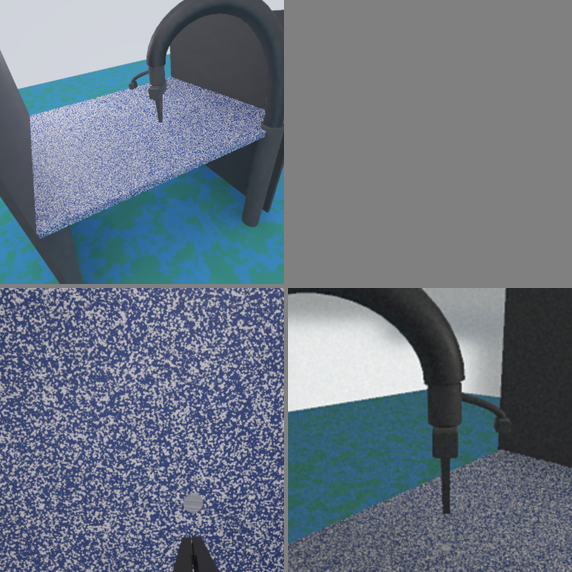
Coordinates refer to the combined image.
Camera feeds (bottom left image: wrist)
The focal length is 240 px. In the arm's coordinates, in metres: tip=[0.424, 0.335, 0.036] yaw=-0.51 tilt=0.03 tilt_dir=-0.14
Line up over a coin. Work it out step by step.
Coin: at (192, 502)
Going straight down, the gripper lands at: (184, 502)
Gap right in the image ≈ 0.009 m
Gap up in the image ≈ -0.001 m
Image right, in the arm's axes = (cos(yaw), sin(yaw)) = (cos(-0.51), sin(-0.51)) = (0.873, -0.488)
Image up, in the arm's axes = (-sin(yaw), cos(yaw)) = (0.488, 0.873)
Move = gap right × image right + gap up × image up = 0.009 × (0.873, -0.488) + (-0.001) × (0.488, 0.873) = (0.007, -0.005) m
Goal = tip + move = (0.424, 0.335) + (0.007, -0.005) = (0.431, 0.330) m
Length of the move = √(0.007² + (-0.005)²) = 0.009 m
Lined up to begin with (within 0.02 m)? 0.009 < 0.02, so yes
